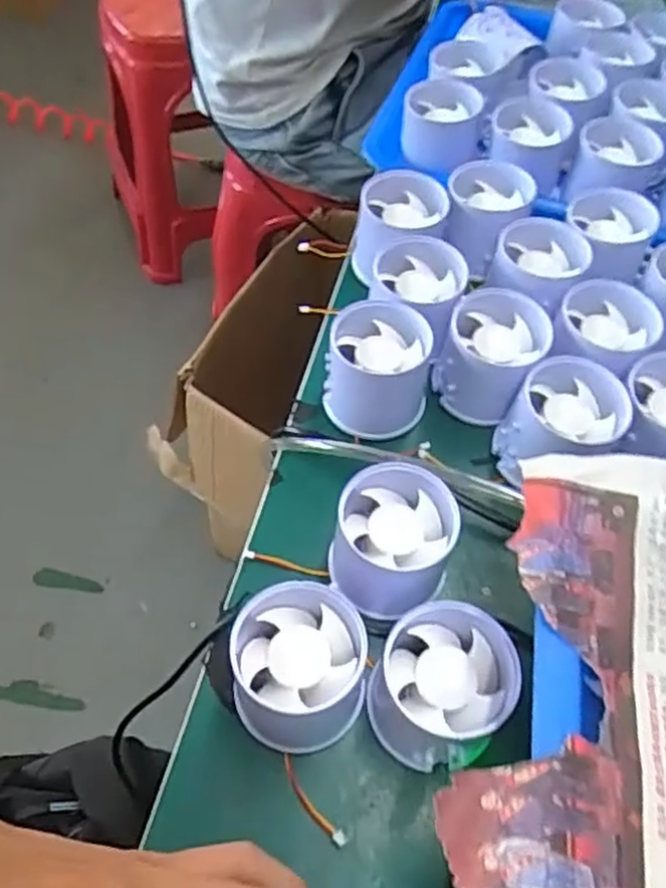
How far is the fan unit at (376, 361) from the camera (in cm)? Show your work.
Edges: (376, 300), (376, 441)
True size ~ 7.5 cm
Size in the image = 441 - 300 = 141 px
Focal length ~ 730 px
Depth = focal length * true size / size in the image = 730 * 7.5 / 141 = 38.8 cm
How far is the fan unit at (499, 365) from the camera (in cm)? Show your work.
Edges: (527, 296), (447, 412)
True size ~ 7.6 cm
Size in the image = sqrt((527 - 447)**2 + (412 - 296)**2) = 141 px
Depth = focal length * true size / size in the image = 730 * 7.6 / 141 = 39.3 cm
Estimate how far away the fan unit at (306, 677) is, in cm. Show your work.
Edges: (297, 579), (297, 755)
True size ~ 7.1 cm
Size in the image = 755 - 579 = 176 px
Depth = focal length * true size / size in the image = 730 * 7.1 / 176 = 29.4 cm
